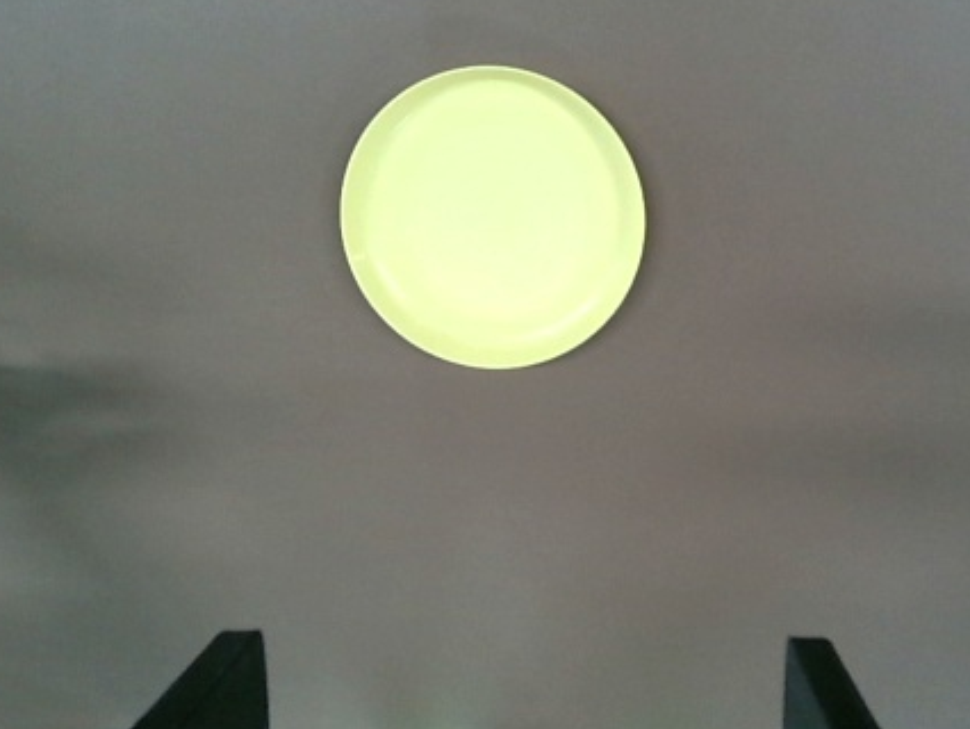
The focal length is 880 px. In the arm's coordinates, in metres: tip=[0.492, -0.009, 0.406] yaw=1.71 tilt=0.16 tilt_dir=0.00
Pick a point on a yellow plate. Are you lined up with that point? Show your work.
Yellow plate: pixel (492, 192)
Spot straight below the gripper: (583, 259)
Offset right in the image ≈ -0.056 m
Offset up in the image ≈ 0.042 m
Image right, in the arm's axes = (cos(yaw), sin(yaw)) = (cos(1.71), sin(1.71)) = (-0.139, 0.990)
Image up, in the arm's axes = (-sin(yaw), cos(yaw)) = (-0.990, -0.139)
Move = offset right × image right + offset up × image up = -0.056 × (-0.139, 0.990) + 0.042 × (-0.990, -0.139) = (-0.034, -0.061) m
Goal = tip + move = (0.492, -0.009) + (-0.034, -0.061) = (0.458, -0.070) m
Distance to move = √((-0.034)² + (-0.061)²) = 0.070 m
Lined up (within 0.02 m)? 0.070 ≥ 0.02, so no
